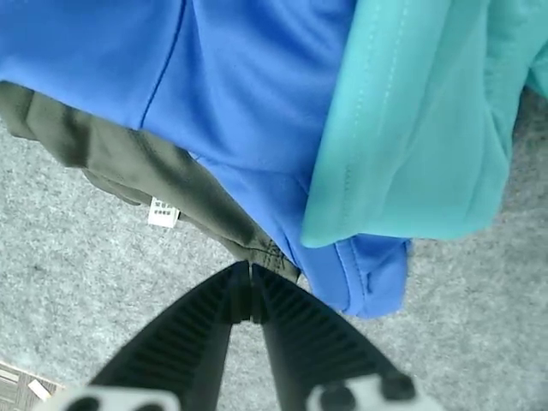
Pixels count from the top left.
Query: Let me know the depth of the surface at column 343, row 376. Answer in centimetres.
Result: approx. 8.1 centimetres
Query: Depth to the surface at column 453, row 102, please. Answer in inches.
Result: approx. 4.7 inches
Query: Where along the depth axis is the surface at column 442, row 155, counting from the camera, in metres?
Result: approx. 0.131 metres
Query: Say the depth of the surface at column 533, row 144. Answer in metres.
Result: approx. 0.183 metres
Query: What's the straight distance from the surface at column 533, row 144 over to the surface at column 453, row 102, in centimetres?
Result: approx. 9.4 centimetres
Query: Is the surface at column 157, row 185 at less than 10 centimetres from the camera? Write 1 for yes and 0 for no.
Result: 0
